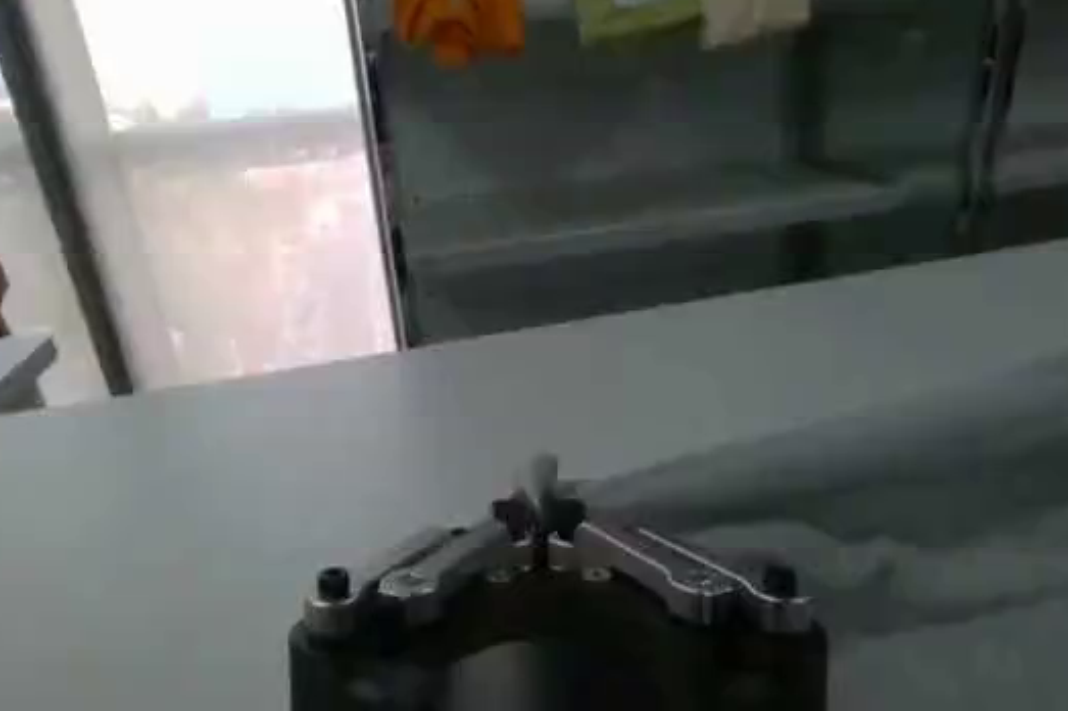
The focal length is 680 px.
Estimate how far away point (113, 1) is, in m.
1.39
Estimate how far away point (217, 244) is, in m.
1.58
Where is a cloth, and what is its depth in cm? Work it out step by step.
Location: (458, 7)
Opposite edges: (395, 13), (521, 13)
Size in the image = 521 - 395 = 126 px
Physical size ≈ 18.0 cm
Depth = focal length · physical size / size in the image = 680 · 18.0 / 126 = 97.1 cm
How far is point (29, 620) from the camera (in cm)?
29.1
